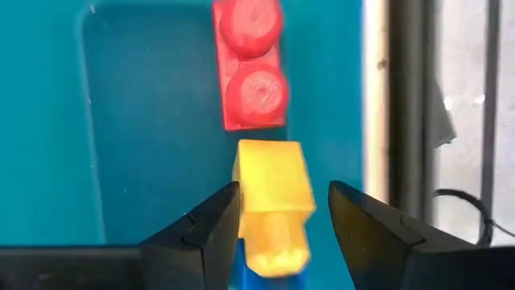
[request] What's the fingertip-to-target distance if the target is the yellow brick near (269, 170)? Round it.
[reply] 1cm.
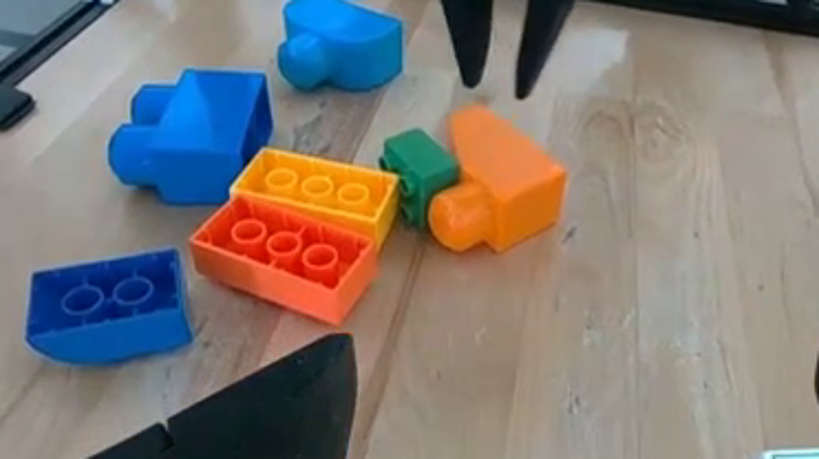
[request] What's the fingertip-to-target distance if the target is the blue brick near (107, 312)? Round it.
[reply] 20cm.
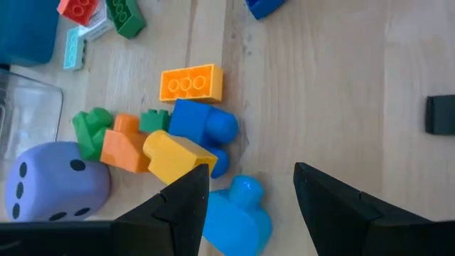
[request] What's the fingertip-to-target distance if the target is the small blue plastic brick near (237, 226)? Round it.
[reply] 9cm.
